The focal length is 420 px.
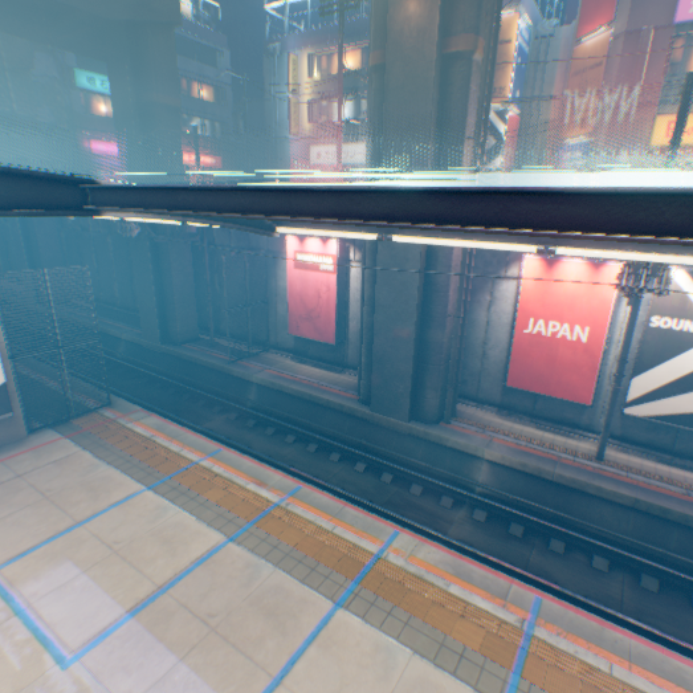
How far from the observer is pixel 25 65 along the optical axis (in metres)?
25.1

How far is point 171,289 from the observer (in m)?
20.9

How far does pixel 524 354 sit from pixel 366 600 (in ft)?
29.8

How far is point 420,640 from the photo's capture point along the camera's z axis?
7.07m

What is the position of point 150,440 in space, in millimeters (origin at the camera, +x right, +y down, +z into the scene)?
(-5901, 2848, 13021)

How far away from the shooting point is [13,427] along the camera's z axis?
12.7 metres

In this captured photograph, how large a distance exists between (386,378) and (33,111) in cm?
2782

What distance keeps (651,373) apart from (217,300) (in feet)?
63.0

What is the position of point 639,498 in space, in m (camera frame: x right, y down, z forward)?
(7.63, 3.97, 10.72)

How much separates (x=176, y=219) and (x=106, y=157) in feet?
116

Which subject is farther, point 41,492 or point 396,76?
point 396,76

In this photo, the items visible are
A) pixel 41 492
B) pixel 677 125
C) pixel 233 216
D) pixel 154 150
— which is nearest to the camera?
pixel 233 216

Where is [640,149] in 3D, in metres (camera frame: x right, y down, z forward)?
(13.86, -9.28, 19.51)

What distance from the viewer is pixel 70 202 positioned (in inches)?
194

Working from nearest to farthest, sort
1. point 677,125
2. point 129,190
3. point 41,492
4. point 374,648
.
point 129,190, point 374,648, point 677,125, point 41,492

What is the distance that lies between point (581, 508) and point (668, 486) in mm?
2341

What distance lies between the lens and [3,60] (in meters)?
24.3

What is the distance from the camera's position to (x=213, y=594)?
7892mm

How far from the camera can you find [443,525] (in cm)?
1142

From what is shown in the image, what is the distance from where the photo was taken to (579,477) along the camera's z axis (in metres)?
11.5

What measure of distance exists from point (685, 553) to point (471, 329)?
28.0ft

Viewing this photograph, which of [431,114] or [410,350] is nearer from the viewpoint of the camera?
[431,114]

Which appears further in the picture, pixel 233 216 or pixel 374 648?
pixel 374 648
